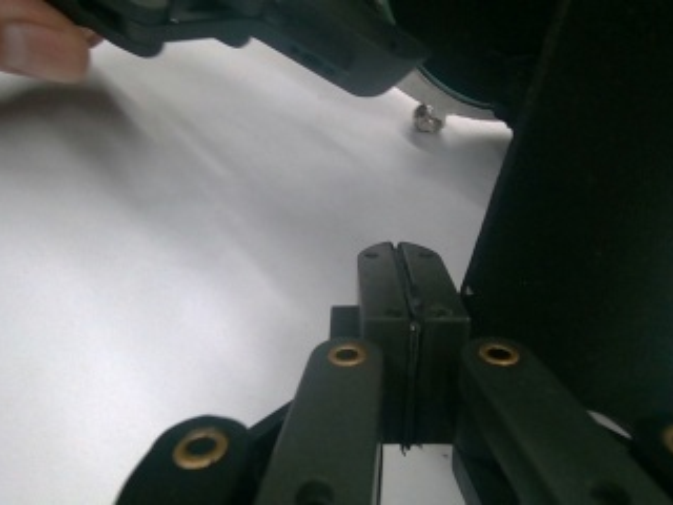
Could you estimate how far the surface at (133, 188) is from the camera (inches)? 6.3
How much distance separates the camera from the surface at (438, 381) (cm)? 7.5
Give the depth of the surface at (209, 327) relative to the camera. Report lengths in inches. 5.1
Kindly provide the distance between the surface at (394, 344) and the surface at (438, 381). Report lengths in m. 0.010
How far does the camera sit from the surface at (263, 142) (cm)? 17.2
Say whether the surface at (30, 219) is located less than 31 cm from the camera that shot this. yes
